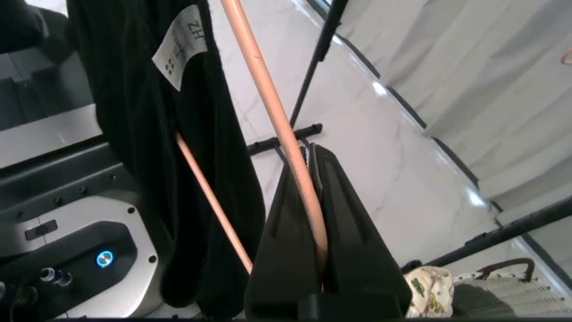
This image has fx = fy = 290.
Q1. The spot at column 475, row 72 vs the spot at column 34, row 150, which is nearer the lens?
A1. spot at column 34, row 150

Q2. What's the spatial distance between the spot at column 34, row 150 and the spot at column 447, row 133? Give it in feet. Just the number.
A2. 5.4

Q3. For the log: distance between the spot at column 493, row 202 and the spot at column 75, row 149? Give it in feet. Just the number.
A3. 5.5

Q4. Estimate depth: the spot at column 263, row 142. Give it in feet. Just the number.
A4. 4.1

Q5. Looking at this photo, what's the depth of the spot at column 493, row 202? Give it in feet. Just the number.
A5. 4.6

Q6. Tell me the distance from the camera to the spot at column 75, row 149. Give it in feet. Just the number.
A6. 1.1

